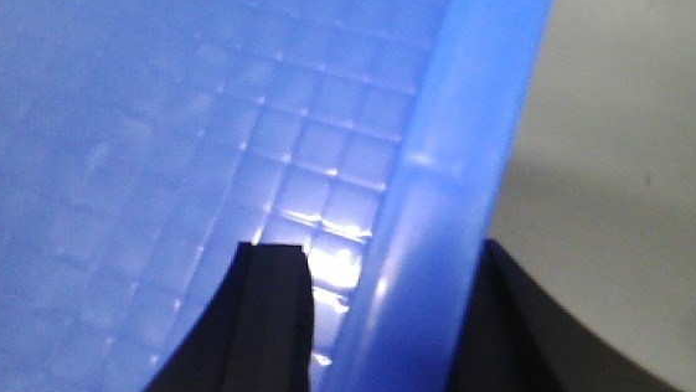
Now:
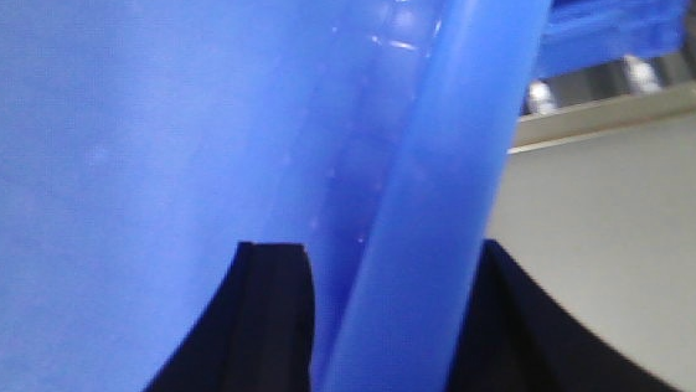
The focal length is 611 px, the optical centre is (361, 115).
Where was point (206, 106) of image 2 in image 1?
[207, 105]
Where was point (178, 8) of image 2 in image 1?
[179, 7]
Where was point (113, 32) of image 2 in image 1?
[115, 32]
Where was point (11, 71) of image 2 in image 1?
[13, 70]
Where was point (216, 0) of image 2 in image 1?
[217, 0]
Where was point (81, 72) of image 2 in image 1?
[82, 71]
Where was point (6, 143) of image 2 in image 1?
[8, 142]
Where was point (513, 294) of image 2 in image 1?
on the gripper
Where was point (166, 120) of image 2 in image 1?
[168, 120]
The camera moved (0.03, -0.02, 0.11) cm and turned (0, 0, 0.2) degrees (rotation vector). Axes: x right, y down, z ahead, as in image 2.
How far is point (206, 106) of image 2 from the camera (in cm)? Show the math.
In image 1: (207, 105)
Lens distortion: small
Without the rotation = (207, 105) rotated by (0, 0, -0.2) degrees = (207, 106)
Parallax in x = 207 - 206 = 1 px, too small to triangulate
Depth by eye ≈ 26.1 cm
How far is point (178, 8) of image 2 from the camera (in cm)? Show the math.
In image 1: (179, 7)
Lens distortion: small
Without the rotation = (179, 7) rotated by (0, 0, -0.2) degrees = (179, 8)
Parallax in x = 179 - 178 = 1 px, too small to triangulate
Depth by eye ≈ 27.4 cm
